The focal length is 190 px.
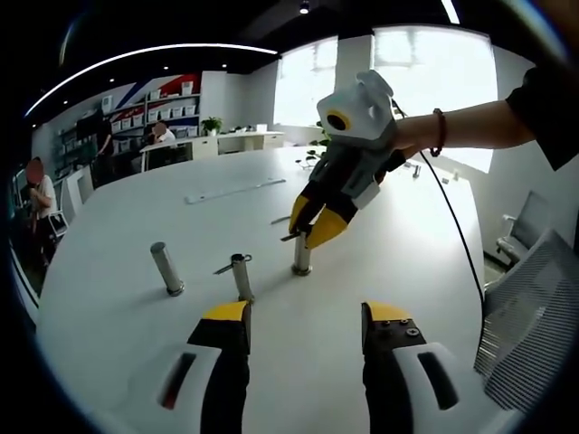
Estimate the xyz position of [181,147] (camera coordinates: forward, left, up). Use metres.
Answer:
(3.299, 2.579, 1.555)

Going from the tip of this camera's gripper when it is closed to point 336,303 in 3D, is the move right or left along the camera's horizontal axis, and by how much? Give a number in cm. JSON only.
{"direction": "right", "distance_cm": 3.5}

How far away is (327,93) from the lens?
2824 millimetres

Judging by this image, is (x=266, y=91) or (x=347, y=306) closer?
(x=347, y=306)

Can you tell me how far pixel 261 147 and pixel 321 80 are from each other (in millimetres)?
1703

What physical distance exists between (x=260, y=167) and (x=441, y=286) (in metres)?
0.692

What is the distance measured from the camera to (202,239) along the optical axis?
0.287 m

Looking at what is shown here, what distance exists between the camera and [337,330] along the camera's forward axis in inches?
6.67

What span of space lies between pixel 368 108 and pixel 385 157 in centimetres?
5.6

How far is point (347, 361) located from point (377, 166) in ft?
0.639

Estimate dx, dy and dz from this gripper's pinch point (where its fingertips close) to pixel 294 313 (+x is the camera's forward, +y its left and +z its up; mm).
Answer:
(72, 11, -40)

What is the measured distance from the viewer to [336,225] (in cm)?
19.8

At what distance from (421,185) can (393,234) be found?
1.794 feet

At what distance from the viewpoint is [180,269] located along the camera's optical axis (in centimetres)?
22.0

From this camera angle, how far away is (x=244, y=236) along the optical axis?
0.305 m

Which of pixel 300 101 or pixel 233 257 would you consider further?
pixel 300 101

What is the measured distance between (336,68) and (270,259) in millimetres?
3344

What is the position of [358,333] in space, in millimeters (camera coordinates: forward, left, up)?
(166, -58, -115)

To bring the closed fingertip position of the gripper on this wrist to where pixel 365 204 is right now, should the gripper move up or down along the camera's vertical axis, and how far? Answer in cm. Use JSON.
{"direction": "up", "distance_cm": 7.5}

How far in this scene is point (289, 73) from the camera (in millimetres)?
3341

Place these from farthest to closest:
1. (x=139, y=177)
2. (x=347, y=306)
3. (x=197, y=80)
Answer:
1. (x=197, y=80)
2. (x=139, y=177)
3. (x=347, y=306)

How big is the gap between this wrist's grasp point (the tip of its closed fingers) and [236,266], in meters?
0.079

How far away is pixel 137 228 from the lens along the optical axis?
28.7cm

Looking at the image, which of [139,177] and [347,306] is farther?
[139,177]

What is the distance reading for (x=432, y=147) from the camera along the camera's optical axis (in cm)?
20.3

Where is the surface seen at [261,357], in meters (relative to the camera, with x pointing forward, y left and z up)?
(0.138, 0.036, -0.123)

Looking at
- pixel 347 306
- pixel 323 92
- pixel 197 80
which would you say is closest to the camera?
pixel 347 306
